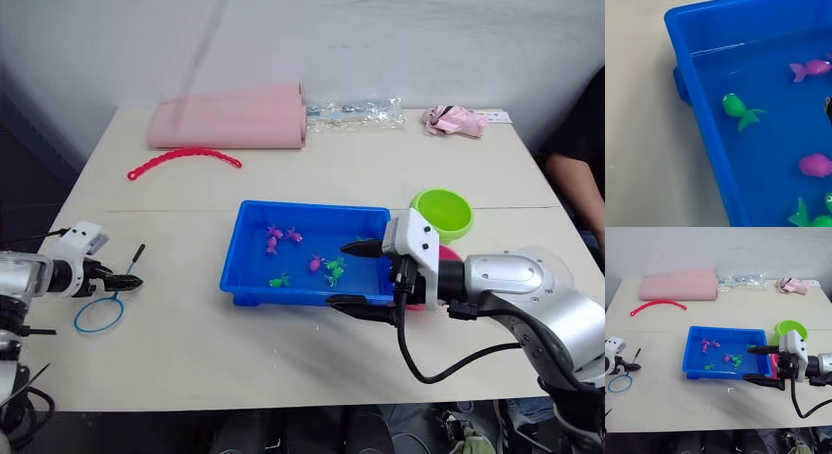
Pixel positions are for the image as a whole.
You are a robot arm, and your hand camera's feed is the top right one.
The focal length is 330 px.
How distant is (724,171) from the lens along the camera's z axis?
0.203 meters

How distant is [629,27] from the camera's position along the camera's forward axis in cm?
37.9

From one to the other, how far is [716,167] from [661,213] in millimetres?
89

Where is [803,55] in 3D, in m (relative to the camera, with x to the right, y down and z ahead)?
(0.085, -0.058, 0.335)

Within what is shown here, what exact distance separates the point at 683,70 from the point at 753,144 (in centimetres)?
8.7

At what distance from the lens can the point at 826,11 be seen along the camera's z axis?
32.3 cm

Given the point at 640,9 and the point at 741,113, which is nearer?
the point at 741,113

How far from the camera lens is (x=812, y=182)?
0.263 metres

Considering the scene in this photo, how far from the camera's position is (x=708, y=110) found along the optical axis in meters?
0.225

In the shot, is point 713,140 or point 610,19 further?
point 610,19

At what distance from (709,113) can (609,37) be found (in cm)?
21.0

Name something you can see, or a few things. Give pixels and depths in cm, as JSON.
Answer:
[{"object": "fish", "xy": [813, 68], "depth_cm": 31.5}]

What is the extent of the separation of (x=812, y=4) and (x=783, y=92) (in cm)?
8.7

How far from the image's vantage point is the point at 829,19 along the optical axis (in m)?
0.332

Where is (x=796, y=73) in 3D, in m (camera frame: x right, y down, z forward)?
(0.074, -0.039, 0.319)

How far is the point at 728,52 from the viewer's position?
326 millimetres

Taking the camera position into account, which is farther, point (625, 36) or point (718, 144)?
point (625, 36)

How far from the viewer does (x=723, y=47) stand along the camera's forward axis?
1.056 ft
